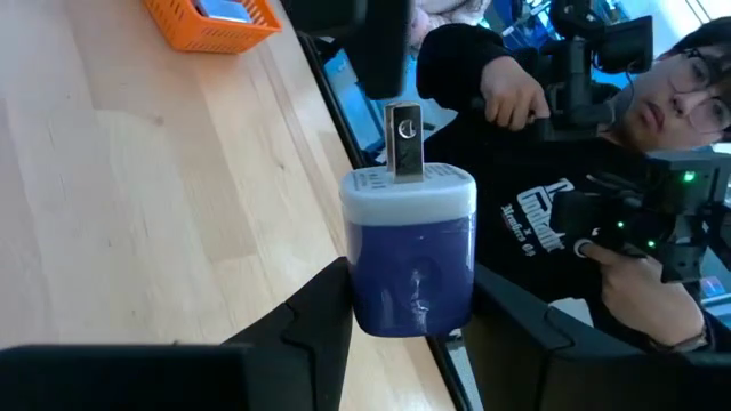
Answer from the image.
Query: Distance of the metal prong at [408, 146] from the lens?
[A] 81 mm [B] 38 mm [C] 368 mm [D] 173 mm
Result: [A]
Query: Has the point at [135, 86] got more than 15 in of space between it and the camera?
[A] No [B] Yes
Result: [A]
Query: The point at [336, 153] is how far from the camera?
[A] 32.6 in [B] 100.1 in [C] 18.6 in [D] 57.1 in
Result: [C]
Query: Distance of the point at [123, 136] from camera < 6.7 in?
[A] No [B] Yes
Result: [A]
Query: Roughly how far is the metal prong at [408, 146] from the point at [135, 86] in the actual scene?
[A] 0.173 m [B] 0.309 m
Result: [B]
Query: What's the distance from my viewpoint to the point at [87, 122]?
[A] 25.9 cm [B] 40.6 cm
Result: [A]
